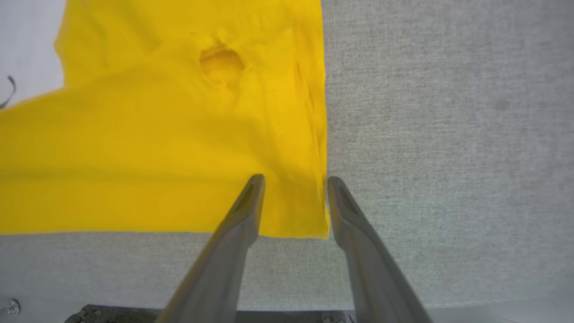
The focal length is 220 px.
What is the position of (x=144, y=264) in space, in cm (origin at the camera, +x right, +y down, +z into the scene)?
(-8.5, 6.3, 13.0)

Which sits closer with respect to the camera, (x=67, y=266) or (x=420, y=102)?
(x=420, y=102)

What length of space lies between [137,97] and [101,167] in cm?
4.4

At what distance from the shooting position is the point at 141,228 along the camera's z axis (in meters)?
0.13

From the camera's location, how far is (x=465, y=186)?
0.10 metres

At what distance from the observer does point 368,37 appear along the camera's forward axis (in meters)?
0.10

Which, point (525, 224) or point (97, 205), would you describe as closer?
point (525, 224)

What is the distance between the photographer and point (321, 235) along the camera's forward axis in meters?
0.12

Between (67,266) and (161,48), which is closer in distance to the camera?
(161,48)

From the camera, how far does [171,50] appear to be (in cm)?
10.7

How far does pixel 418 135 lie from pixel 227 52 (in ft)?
0.32

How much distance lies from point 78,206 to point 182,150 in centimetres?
7.9

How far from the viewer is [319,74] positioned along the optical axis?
103 millimetres

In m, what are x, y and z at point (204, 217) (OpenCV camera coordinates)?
(-0.045, 0.032, 0.121)

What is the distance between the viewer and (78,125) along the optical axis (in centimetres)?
11.6

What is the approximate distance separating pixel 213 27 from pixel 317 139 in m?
0.07

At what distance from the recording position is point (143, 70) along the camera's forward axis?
0.360 ft

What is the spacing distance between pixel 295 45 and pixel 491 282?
158 mm

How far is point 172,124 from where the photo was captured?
0.370 feet

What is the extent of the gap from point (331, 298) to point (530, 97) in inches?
5.56

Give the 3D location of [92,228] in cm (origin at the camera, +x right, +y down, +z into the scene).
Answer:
(-11.7, 4.1, 13.0)
